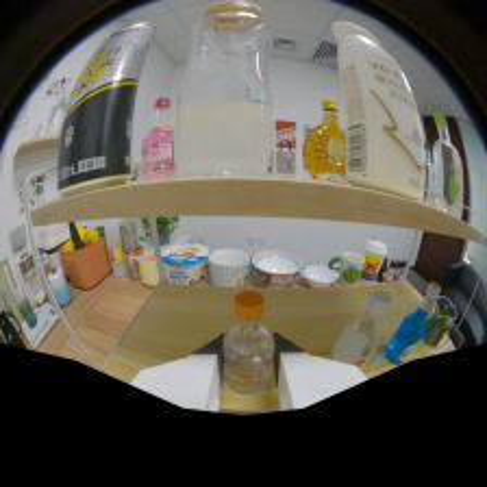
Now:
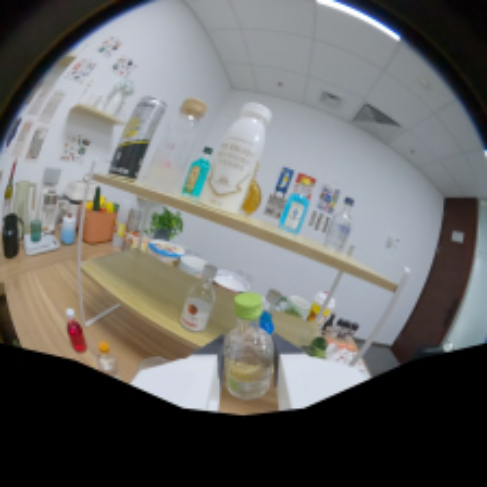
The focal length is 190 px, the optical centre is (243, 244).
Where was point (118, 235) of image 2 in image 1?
[118, 263]
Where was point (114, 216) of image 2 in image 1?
[103, 243]
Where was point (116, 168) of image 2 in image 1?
[71, 168]
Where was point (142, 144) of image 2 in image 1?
[121, 88]
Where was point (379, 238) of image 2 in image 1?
hidden
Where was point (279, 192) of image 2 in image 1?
hidden
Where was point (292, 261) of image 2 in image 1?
hidden
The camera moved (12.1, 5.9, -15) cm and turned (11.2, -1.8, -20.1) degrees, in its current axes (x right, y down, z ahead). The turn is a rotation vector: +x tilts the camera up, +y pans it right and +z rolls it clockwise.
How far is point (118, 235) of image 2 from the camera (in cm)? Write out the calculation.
Match in image 1: (118, 263)
Lens distortion: too large to triangulate
Depth ≈ 71.0 cm
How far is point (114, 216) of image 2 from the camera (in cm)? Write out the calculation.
Match in image 1: (103, 243)
Lens distortion: too large to triangulate
Depth ≈ 69.5 cm
